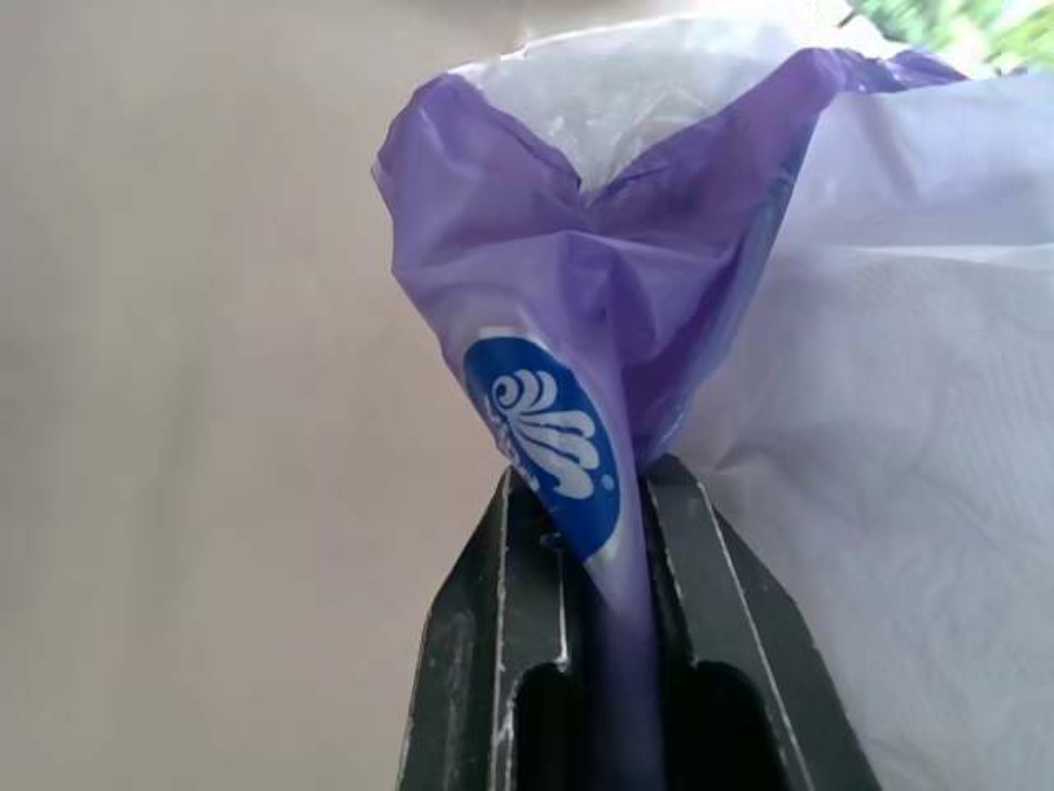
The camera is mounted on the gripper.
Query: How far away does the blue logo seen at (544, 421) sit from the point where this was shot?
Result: 0.063m
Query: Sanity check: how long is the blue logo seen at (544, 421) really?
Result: 0.022m
